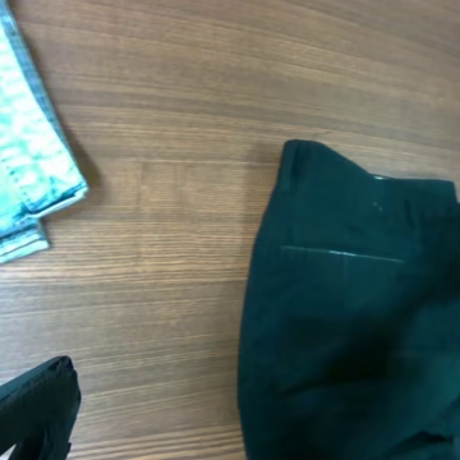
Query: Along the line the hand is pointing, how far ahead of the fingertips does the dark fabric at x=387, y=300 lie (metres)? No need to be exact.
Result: Around 0.28m forward.
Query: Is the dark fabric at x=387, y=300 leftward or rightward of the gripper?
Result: Right, as far as I can tell.
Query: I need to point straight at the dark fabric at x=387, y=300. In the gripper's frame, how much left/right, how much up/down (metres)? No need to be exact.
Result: It's 0.11m right and 0.18m down in the gripper's frame.
